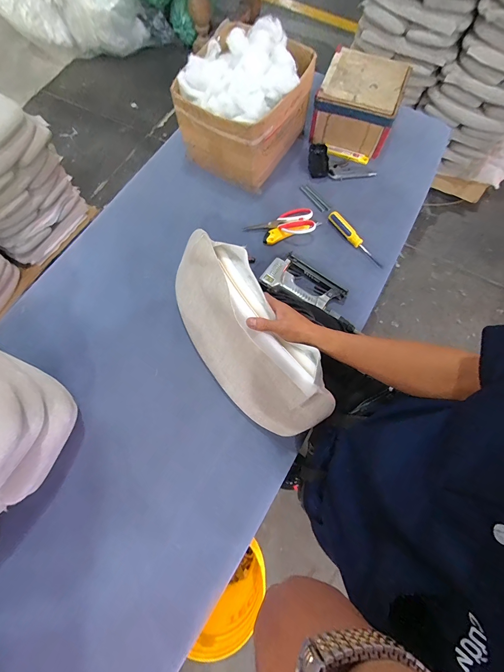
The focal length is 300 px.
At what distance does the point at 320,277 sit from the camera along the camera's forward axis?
0.744 m

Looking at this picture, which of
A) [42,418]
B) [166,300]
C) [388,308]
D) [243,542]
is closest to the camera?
[42,418]

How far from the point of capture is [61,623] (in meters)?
0.530

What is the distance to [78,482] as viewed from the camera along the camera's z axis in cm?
59.3

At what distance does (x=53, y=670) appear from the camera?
1.679ft

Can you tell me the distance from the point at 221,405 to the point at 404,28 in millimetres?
1733

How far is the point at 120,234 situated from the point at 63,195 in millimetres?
946

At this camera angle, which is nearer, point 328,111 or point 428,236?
point 328,111

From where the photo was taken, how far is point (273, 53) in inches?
27.63

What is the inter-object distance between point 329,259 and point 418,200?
32.2 cm

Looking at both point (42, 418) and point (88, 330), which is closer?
point (42, 418)

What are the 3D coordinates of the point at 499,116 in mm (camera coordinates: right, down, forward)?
(1081, -959, 1295)

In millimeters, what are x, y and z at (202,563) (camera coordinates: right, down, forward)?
(-98, 443, 580)

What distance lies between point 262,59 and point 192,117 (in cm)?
21.0

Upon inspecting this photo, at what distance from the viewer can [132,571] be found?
0.568m

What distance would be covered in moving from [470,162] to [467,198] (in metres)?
0.211

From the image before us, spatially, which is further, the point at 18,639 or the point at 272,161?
the point at 272,161

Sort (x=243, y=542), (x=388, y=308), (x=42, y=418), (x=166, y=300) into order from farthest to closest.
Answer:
(x=388, y=308)
(x=166, y=300)
(x=243, y=542)
(x=42, y=418)

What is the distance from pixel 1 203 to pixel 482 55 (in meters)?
2.030

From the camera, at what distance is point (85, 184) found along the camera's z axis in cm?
202.7

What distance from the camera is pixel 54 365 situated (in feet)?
2.270

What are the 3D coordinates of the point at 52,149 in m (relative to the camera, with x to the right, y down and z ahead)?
(-0.878, -0.820, 1.306)

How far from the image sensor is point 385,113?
0.762 metres
